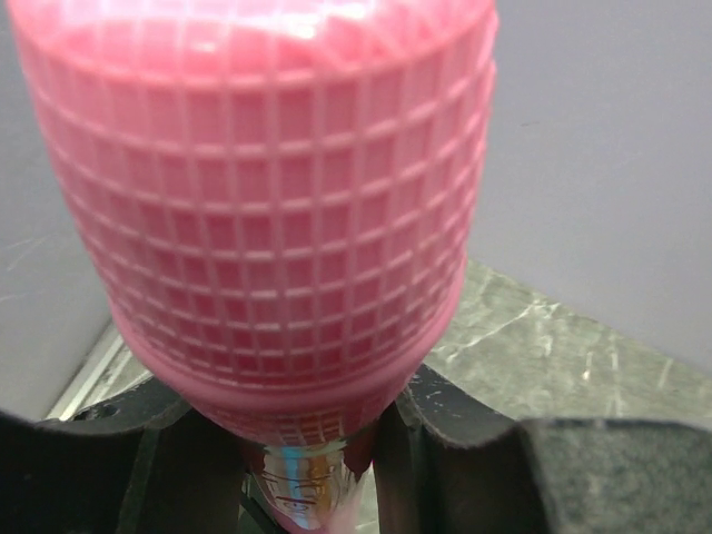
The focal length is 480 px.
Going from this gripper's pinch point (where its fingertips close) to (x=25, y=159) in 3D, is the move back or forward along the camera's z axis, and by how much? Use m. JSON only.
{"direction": "forward", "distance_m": 0.129}

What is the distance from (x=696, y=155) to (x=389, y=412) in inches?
19.83

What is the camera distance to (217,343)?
6.0 cm

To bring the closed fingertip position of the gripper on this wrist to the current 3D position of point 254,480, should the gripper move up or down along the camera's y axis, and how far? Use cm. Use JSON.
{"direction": "down", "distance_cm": 3.6}

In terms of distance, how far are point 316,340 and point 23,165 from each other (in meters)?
0.301

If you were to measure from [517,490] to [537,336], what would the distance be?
0.642 m

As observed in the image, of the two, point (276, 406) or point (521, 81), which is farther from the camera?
point (521, 81)

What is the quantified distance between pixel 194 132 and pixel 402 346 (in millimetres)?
41

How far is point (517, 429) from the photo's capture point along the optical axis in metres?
0.040

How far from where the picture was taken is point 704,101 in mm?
426

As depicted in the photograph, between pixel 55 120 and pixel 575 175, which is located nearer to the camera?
pixel 55 120

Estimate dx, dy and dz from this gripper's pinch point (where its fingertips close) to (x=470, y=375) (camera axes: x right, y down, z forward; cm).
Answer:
(14.9, 11.2, 43.3)

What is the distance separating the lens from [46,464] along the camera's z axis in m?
0.043

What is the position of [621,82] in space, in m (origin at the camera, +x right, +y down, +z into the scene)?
(0.236, -0.164, 0.437)

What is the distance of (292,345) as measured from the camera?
6.0 cm

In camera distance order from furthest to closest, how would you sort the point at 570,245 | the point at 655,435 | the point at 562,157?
the point at 570,245, the point at 562,157, the point at 655,435

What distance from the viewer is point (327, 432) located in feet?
0.272

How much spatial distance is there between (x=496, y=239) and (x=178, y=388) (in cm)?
60.5

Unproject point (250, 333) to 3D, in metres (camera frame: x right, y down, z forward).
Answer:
(-0.013, 0.008, 0.058)

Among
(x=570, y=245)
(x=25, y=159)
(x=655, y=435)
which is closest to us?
(x=655, y=435)

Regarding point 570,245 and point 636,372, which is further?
point 636,372

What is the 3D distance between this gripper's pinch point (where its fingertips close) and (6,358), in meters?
0.327

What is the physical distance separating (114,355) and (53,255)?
0.167 metres

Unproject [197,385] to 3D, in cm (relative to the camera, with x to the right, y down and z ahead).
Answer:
(-2.3, 1.7, 6.8)

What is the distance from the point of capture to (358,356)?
66 mm

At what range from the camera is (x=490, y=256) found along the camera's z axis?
0.663 m

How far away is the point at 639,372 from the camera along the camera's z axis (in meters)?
0.657
